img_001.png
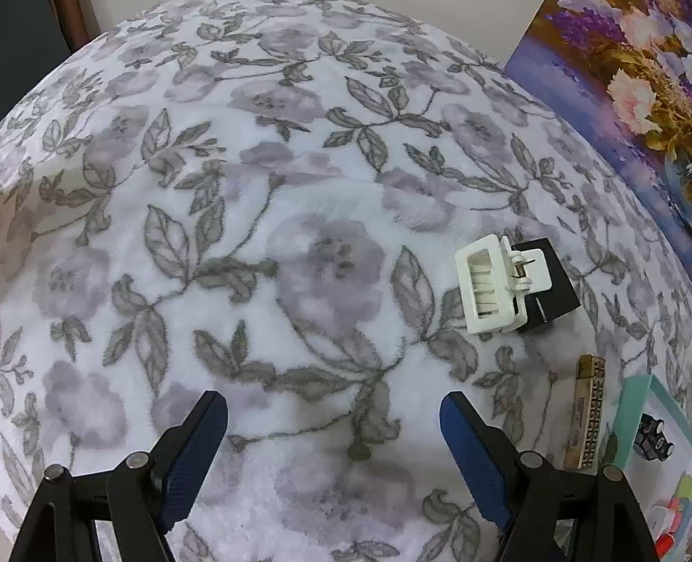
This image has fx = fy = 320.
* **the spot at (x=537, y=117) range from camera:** 27.7 cm.
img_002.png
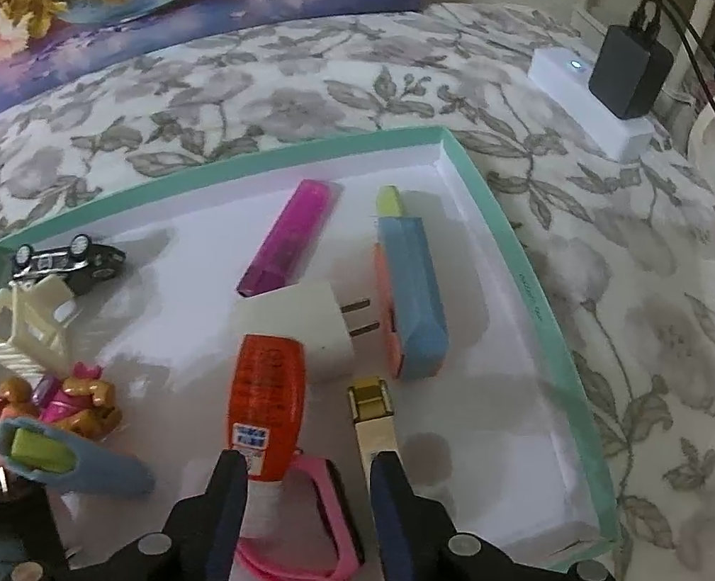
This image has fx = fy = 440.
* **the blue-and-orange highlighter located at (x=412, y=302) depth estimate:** 16.8 cm.
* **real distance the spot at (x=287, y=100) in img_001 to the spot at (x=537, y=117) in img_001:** 27.0 cm.
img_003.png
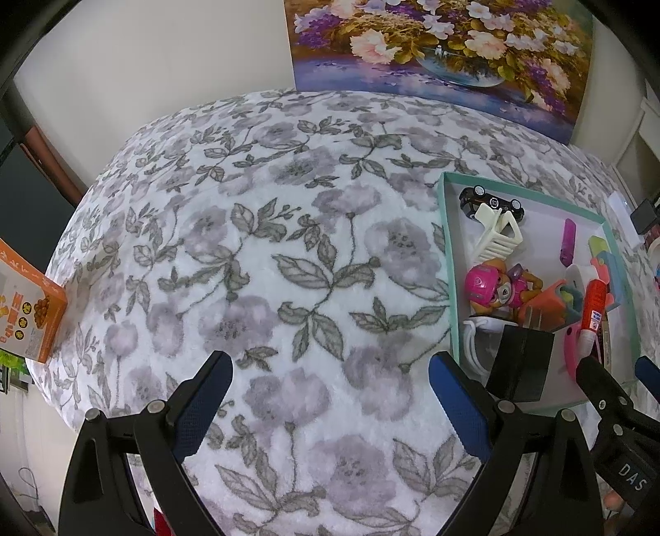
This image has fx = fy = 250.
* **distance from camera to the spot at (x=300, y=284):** 22.2 cm.
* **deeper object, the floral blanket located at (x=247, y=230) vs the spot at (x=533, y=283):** The floral blanket located at (x=247, y=230).
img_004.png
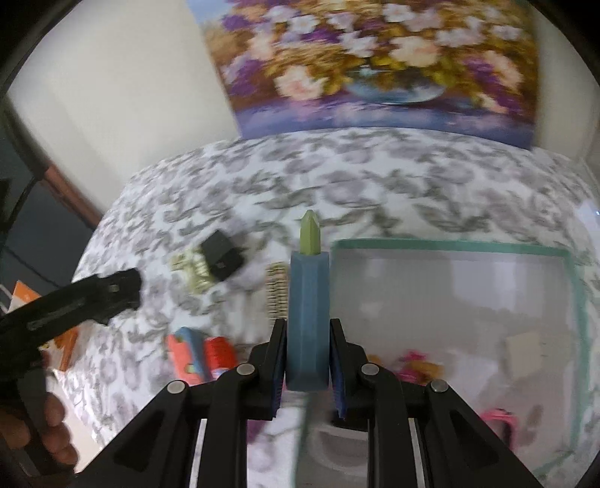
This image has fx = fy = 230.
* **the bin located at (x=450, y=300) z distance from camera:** 18.1 cm.
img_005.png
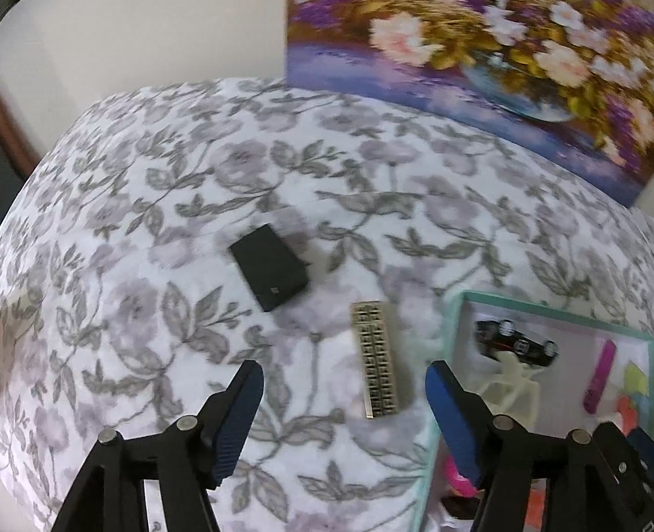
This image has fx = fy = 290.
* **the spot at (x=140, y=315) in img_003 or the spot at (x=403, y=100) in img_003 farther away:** The spot at (x=403, y=100) in img_003.
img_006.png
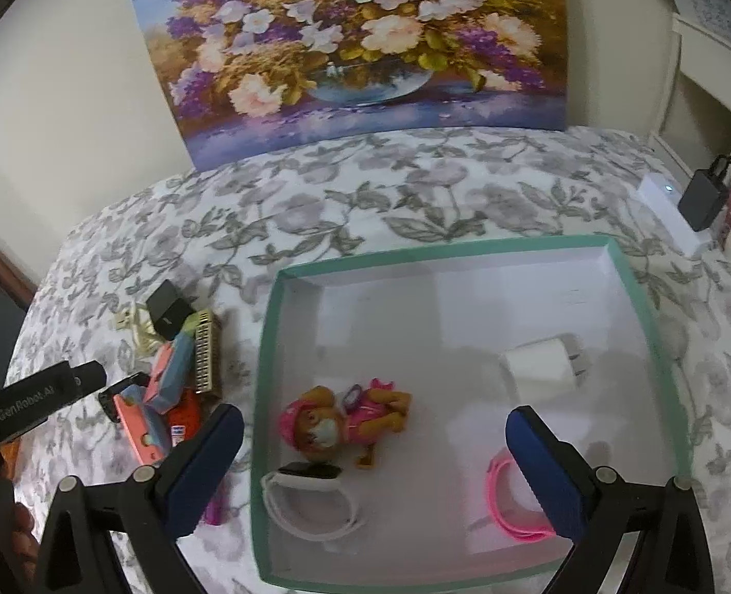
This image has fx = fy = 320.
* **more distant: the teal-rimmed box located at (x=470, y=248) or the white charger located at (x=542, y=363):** The teal-rimmed box.
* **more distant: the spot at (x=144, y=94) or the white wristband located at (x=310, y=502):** The spot at (x=144, y=94).
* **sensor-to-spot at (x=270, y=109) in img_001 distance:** 21.2 cm.
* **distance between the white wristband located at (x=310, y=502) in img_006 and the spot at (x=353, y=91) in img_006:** 45.9 cm.
